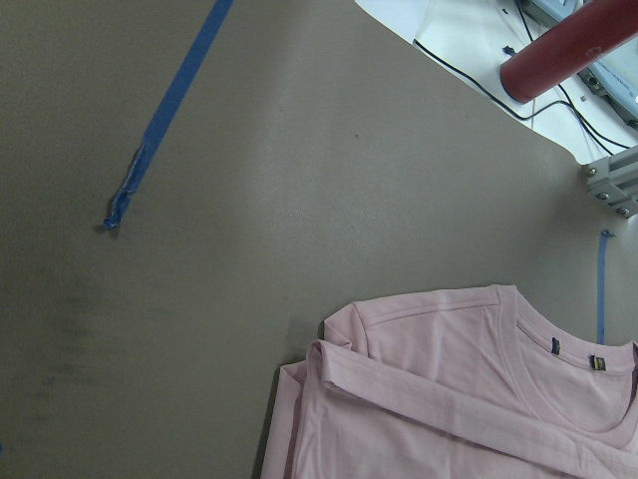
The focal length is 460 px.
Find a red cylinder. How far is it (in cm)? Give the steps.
Pixel: (605, 24)
Edges: (558, 24), (585, 67)
Size in the image = √((585 − 558)² + (67 − 24)²) = 51 px
Physical size ≈ 6.1 cm
Depth = focal length × physical size / size in the image = 460 × 6.1 / 51 = 55.0 cm
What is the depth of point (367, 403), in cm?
28.3
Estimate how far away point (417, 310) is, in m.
0.321
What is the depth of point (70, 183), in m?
0.237
